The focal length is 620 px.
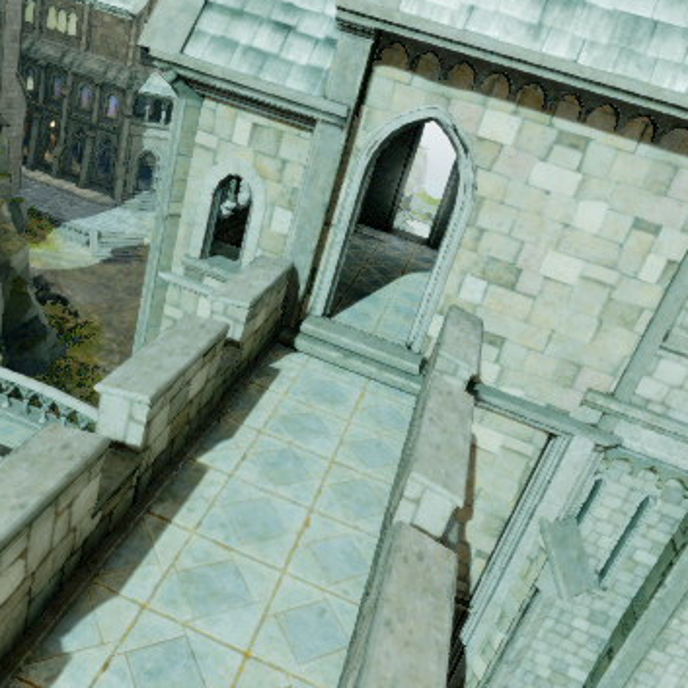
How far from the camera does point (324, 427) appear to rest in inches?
387

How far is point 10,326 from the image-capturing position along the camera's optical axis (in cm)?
2927

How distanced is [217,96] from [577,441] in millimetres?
8779

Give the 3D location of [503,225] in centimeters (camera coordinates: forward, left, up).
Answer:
(1034, -268, 205)

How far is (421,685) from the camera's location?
4928 mm

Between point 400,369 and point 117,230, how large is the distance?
40.3 metres

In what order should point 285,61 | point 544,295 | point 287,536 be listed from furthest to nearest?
1. point 544,295
2. point 285,61
3. point 287,536

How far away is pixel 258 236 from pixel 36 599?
23.6 feet

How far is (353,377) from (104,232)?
39350mm

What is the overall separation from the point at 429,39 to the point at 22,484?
304 inches

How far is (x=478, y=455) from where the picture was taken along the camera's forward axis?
12.4m

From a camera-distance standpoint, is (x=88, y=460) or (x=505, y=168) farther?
(x=505, y=168)

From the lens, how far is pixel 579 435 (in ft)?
37.1

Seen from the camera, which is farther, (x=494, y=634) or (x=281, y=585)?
(x=494, y=634)

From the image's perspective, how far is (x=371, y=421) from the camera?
10.3 meters

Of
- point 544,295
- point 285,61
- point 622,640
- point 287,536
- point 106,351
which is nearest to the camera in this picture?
point 287,536

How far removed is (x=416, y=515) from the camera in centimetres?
710

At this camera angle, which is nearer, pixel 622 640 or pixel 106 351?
pixel 622 640

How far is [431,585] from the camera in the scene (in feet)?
18.8

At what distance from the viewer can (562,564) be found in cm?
1208

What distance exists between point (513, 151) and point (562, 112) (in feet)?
3.04

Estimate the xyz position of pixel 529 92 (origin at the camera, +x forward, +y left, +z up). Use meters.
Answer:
(9.36, -2.89, 3.96)

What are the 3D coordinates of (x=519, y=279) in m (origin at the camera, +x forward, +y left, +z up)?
(10.68, -3.00, 1.16)
